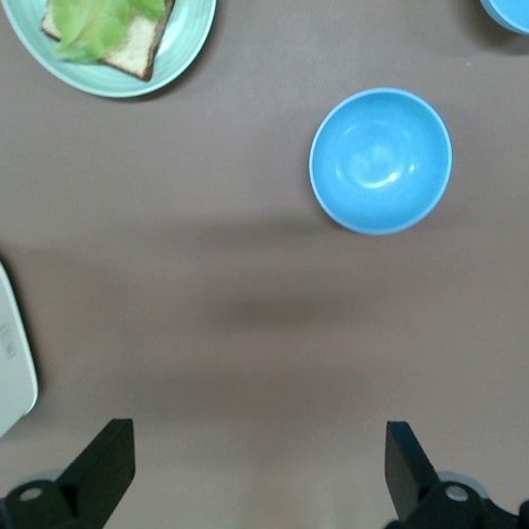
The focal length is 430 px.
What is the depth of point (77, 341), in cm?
51.3
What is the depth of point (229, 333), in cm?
50.9
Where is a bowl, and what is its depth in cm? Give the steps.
Pixel: (381, 148)
Edge pixels: (380, 88), (380, 234)
Span in the image = 234 - 88 = 146 px
Real span ~ 13.5 cm
Distance = focal length * real span / span in the image = 430 * 13.5 / 146 = 39.8 cm
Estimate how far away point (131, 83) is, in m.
0.417
